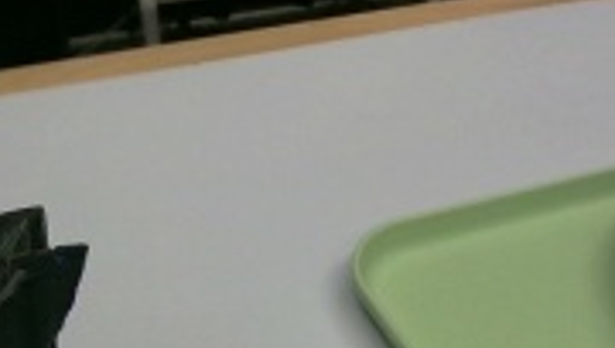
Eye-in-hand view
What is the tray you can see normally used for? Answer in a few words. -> Carrying food or other items
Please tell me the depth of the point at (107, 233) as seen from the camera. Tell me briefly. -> 0.328 m from the camera.
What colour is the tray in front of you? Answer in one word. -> Green
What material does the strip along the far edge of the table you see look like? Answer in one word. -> Wood
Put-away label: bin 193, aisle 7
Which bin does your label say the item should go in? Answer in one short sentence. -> The item should go in bin 193.
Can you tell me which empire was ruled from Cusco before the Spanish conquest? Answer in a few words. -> The Inca Empire
